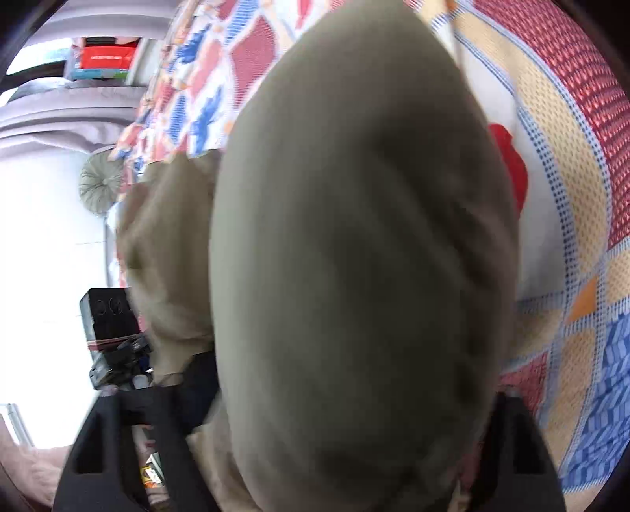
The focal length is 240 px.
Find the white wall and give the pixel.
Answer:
(47, 244)

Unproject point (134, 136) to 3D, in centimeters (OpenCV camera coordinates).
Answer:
(-72.4, -55.3, 70.1)

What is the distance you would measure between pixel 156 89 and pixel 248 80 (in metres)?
0.672

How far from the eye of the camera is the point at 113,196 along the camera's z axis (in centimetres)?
88.3

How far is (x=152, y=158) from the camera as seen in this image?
0.551 m

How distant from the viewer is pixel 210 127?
0.305 metres

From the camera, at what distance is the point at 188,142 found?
0.399 metres

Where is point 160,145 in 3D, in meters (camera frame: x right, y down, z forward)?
(-0.395, -0.332, 0.496)

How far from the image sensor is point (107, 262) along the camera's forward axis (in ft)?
3.005

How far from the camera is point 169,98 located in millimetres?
404

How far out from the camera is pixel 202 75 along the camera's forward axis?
33.4cm

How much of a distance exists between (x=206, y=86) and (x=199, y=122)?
0.078 meters

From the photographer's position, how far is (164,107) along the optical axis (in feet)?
1.404

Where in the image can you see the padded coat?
(354, 276)
